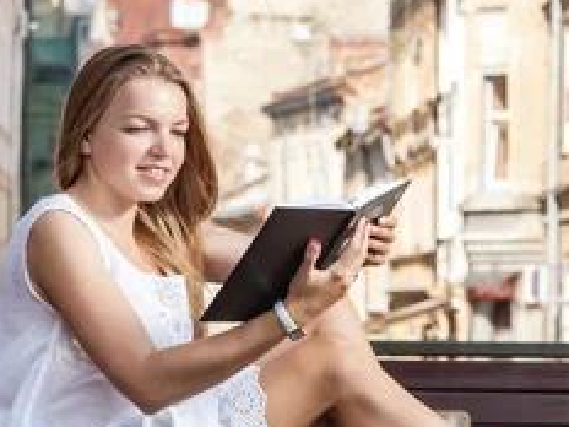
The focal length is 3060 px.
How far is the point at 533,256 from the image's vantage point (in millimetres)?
49246

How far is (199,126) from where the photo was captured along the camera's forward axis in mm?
5202

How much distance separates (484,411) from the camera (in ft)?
24.0

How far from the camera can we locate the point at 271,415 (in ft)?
16.4

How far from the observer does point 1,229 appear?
168ft

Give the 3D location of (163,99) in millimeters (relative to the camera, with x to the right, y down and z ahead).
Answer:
(-197, -185, 4993)

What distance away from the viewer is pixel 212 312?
4359 millimetres

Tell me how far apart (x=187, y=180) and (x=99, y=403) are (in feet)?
1.66

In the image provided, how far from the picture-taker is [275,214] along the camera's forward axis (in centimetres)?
397

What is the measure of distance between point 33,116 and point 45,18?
6346 millimetres

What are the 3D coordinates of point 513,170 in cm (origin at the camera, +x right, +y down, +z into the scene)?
(382, -72, 5102)

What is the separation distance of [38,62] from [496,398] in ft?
188

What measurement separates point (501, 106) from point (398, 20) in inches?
745

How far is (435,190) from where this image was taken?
62.4m

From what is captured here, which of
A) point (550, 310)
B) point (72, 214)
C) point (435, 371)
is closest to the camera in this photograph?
point (72, 214)

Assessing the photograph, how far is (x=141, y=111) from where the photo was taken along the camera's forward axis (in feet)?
16.4

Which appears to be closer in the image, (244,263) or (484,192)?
(244,263)

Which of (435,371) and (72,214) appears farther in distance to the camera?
(435,371)

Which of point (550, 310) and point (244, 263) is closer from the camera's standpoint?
point (244, 263)

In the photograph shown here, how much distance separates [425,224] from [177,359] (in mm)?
62321

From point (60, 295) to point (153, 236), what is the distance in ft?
1.46

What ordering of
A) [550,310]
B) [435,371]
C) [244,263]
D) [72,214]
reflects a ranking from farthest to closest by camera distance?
[550,310] → [435,371] → [72,214] → [244,263]

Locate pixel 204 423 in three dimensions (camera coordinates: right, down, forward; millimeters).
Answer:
(-128, 337, 4942)
